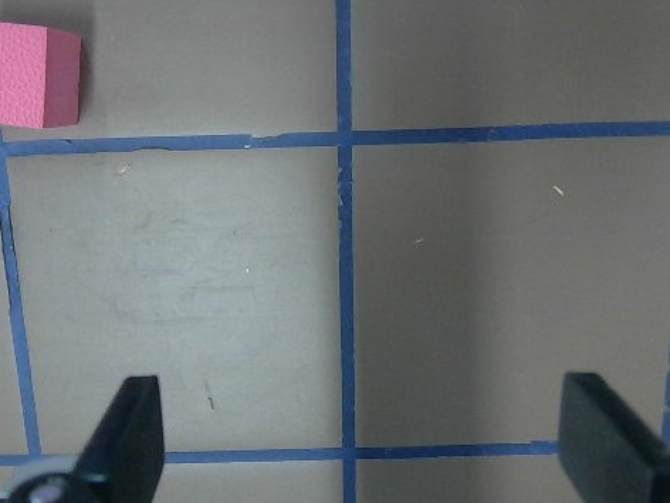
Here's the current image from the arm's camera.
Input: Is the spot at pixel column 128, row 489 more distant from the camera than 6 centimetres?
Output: Yes.
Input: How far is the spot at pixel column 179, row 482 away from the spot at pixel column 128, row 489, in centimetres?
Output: I'd say 42.7 centimetres.
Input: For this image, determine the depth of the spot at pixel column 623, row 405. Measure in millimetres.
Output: It's 129 millimetres away.
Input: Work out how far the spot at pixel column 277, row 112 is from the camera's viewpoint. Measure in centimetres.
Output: It's roughly 44.6 centimetres from the lens.
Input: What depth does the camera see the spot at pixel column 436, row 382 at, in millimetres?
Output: About 499 millimetres.
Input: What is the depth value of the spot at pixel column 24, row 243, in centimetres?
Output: 46.5 centimetres.
